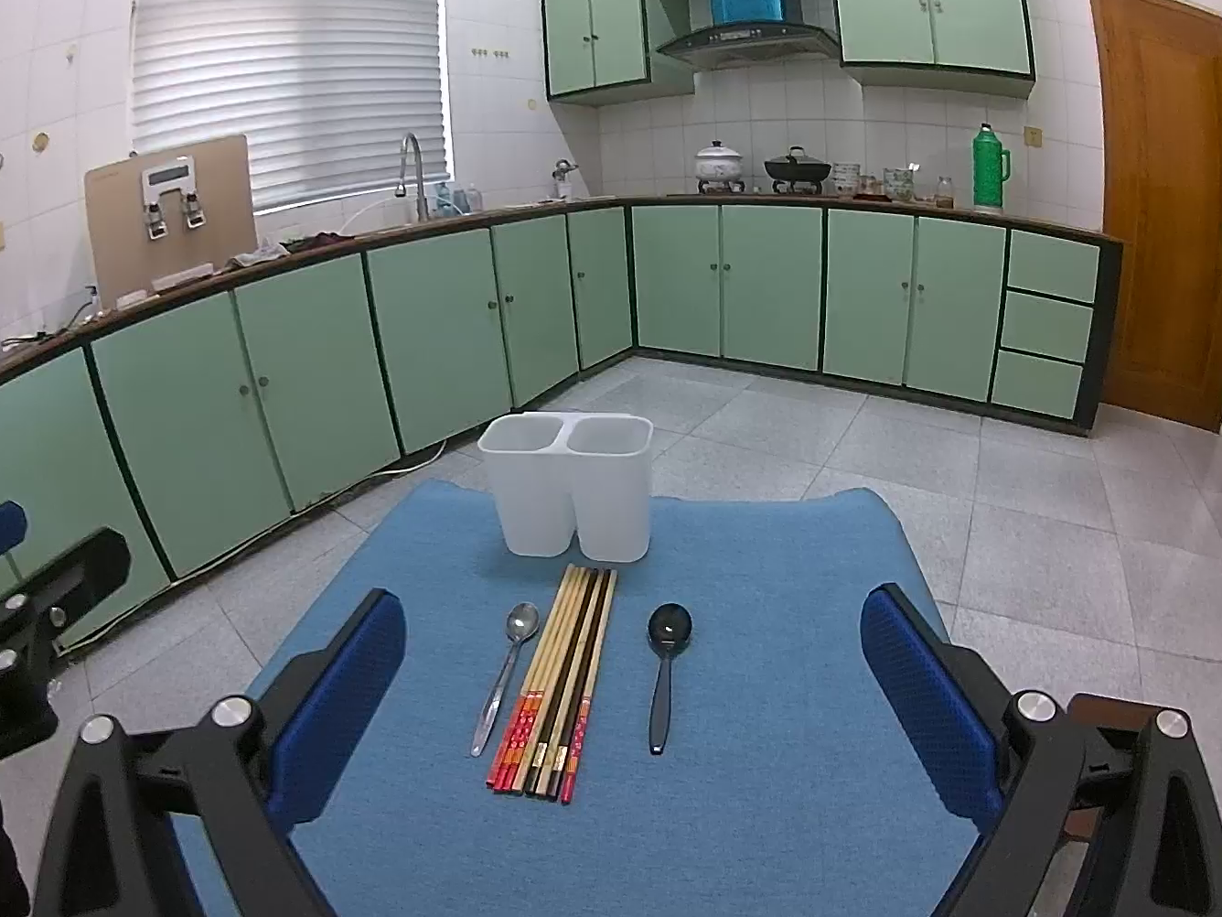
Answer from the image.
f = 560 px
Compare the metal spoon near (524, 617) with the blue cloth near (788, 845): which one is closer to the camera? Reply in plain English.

Closer: the blue cloth

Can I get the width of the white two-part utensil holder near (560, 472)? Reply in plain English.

I'd estimate 5.5in.

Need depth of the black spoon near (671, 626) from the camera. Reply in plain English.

Somewhere near 15.9in.

